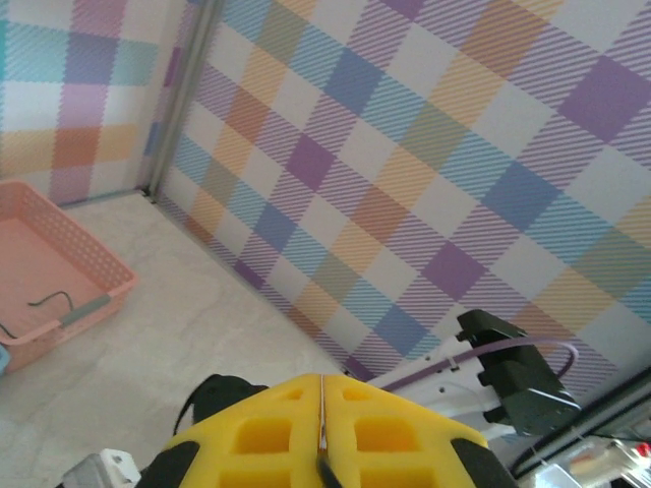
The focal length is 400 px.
What is the distance between the camera and the spot at pixel (329, 272)? -> Looks like 0.866 m.
does the camera sit more than 0.7 m from the spot at pixel (471, 346)
Write 1 for yes and 0 for no. -> 0
Quick one: the spot at pixel (176, 205) nearer the lens than the spot at pixel (555, 297)? Write 1 for yes and 0 for no. -> 0
depth of the spot at pixel (397, 142) -> It's about 0.718 m away.
